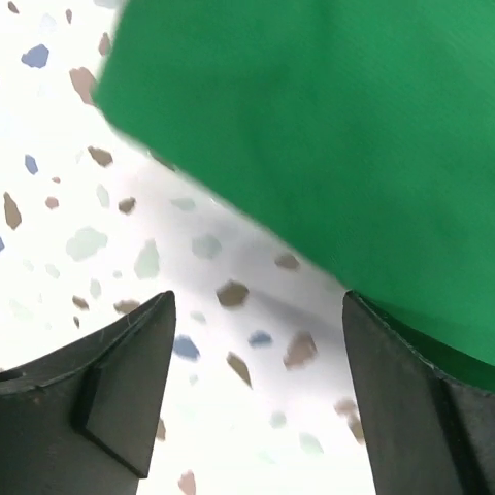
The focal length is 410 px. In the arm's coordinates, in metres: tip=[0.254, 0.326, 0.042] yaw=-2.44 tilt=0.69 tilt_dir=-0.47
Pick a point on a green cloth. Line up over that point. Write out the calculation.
Green cloth: pixel (401, 136)
Where the gripper would land: (278, 280)
Offset right in the image: about 0.046 m
Offset up in the image: about 0.059 m
Image right, in the arm's axes = (cos(yaw), sin(yaw)) = (cos(-2.44), sin(-2.44)) = (-0.764, -0.645)
Image up, in the arm's axes = (-sin(yaw), cos(yaw)) = (0.645, -0.764)
Move = offset right * image right + offset up * image up = 0.046 * (-0.764, -0.645) + 0.059 * (0.645, -0.764) = (0.003, -0.075) m
Target = tip + move = (0.254, 0.326) + (0.003, -0.075) = (0.257, 0.251) m
Distance to move = sqrt(0.003^2 + (-0.075)^2) = 0.075 m
Already lined up (within 0.02 m)? 0.075 >= 0.02, so no
